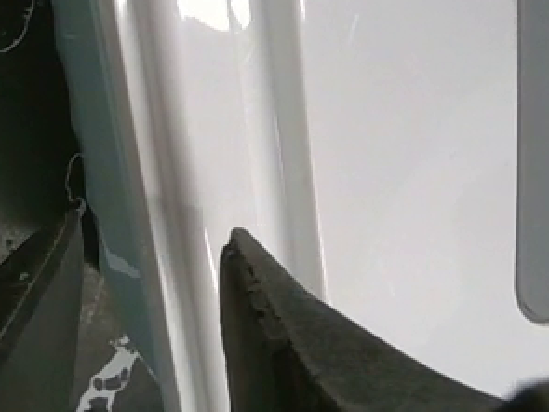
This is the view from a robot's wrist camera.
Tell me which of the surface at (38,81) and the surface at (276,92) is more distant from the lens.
the surface at (38,81)
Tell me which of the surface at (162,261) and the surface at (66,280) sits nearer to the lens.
the surface at (66,280)
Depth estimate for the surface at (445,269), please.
approx. 19.5 cm
